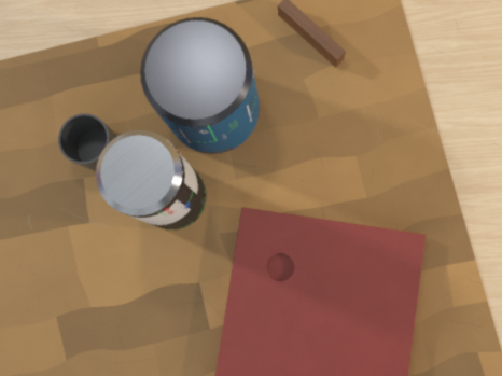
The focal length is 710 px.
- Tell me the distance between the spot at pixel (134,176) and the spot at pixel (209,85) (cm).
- 8 cm
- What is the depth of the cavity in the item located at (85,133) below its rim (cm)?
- 4 cm
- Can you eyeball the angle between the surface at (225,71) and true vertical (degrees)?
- 90°
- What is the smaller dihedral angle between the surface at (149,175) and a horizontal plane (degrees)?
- 0°
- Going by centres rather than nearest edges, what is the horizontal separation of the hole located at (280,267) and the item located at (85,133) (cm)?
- 17 cm
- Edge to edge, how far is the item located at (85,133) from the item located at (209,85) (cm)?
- 4 cm
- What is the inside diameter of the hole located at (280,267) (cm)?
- 2 cm
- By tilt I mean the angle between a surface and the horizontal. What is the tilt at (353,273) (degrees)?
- 0°
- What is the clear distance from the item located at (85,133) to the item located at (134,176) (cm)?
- 3 cm
